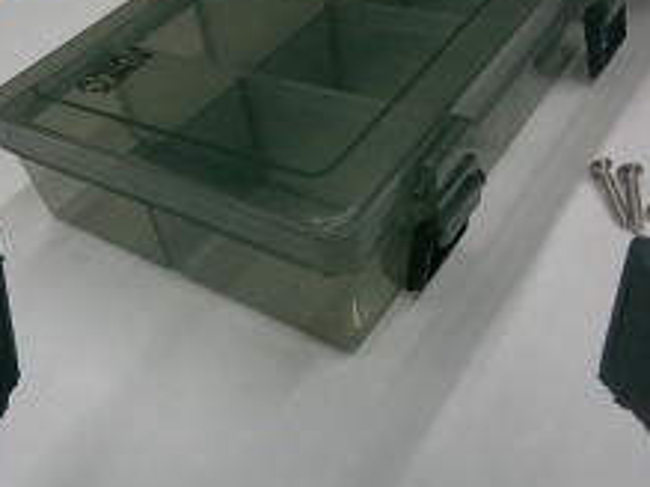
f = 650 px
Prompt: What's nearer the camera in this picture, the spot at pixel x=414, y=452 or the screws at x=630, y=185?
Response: the spot at pixel x=414, y=452

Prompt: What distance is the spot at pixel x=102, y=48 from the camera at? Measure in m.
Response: 0.219 metres

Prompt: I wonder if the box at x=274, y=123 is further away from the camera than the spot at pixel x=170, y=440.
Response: yep

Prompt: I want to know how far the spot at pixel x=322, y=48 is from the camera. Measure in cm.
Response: 22.0 centimetres

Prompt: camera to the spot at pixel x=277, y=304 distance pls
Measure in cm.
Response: 17.3 centimetres

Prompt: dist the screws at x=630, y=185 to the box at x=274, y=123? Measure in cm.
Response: 10.7 centimetres

